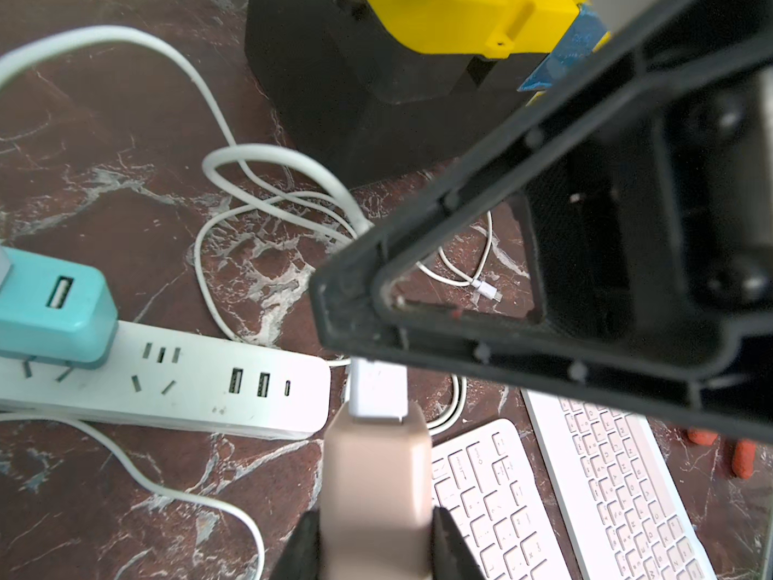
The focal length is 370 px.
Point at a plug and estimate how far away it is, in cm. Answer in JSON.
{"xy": [51, 317], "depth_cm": 12.9}
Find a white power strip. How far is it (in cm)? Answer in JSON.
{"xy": [179, 380], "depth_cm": 17.9}
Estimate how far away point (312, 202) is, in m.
0.28
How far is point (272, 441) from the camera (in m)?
0.21
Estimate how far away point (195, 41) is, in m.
0.29
